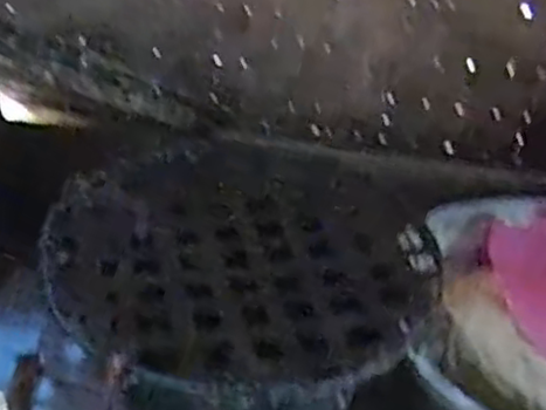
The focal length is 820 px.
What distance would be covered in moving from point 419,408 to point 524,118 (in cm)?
44.4

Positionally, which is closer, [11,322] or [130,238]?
[130,238]

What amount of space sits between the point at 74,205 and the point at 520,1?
1.928ft

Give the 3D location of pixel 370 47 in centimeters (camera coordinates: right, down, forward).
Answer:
(12.3, -20.0, 107.7)

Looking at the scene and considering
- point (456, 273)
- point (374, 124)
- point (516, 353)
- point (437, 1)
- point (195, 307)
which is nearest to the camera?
point (195, 307)

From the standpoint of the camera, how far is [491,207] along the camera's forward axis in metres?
0.942

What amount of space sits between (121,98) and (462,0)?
440 millimetres

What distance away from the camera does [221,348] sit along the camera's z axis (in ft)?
2.172

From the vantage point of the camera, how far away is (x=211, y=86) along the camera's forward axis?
112.9 centimetres

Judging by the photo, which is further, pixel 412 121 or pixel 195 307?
pixel 412 121

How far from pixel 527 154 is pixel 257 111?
36.2 centimetres

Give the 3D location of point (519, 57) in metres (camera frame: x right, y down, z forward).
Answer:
(0.303, -0.179, 1.044)

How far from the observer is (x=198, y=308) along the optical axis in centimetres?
69.7

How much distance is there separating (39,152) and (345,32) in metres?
0.411

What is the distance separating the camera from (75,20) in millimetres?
1109

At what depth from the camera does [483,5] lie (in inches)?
40.27

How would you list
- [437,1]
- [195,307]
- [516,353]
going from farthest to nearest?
[437,1] → [516,353] → [195,307]

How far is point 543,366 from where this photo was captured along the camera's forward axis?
2.543ft

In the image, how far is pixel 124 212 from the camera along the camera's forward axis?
30.84 inches

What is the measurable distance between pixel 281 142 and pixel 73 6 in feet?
1.081

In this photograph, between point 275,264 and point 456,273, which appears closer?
point 275,264

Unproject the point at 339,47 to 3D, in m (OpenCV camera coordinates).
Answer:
(0.085, -0.201, 1.081)

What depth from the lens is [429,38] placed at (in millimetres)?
1058
